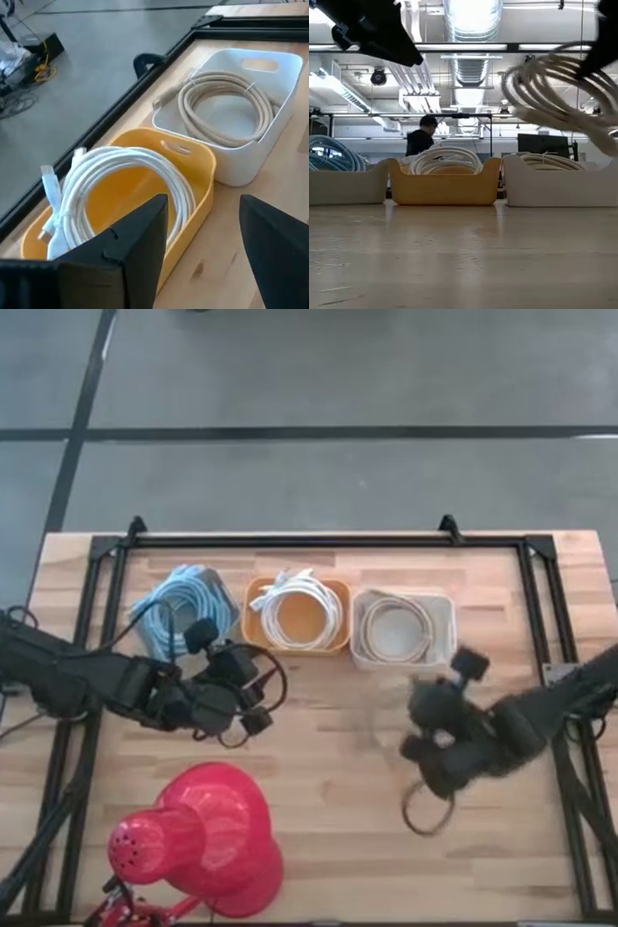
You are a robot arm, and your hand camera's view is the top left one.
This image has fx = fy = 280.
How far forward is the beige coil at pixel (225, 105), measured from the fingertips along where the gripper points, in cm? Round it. 37
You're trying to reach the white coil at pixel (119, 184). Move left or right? left
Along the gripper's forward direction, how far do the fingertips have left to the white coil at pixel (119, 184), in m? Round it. 0.25
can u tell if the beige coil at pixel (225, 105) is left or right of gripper right
